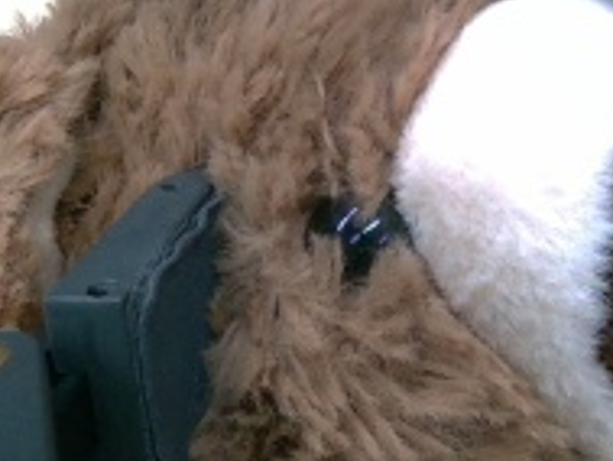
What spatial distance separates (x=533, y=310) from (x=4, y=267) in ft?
0.202

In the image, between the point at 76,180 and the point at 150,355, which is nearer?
the point at 150,355

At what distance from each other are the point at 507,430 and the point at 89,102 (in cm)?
6.7

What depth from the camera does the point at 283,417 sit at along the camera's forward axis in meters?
0.086

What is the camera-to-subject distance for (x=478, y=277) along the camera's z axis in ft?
0.261

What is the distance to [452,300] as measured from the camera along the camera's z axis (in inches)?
3.28

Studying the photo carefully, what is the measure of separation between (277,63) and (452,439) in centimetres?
5.1

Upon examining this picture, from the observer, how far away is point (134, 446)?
0.072 metres

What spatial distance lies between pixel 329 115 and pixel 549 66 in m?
0.028

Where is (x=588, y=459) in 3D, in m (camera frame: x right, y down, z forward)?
(0.034, 0.027, 0.081)

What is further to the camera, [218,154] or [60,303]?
[218,154]

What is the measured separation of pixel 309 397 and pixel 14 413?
0.108 feet

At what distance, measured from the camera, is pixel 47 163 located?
9.2 cm

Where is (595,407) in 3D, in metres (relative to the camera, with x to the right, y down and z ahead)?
(0.033, 0.020, 0.077)

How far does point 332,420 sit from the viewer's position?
0.273ft

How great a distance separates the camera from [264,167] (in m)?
0.089

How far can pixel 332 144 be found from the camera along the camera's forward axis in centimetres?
8.8

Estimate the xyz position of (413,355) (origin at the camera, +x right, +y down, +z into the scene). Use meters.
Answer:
(0.013, 0.015, 0.083)

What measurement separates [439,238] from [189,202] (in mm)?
29

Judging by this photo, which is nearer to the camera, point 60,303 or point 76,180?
point 60,303

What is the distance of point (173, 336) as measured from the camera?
3.03 inches
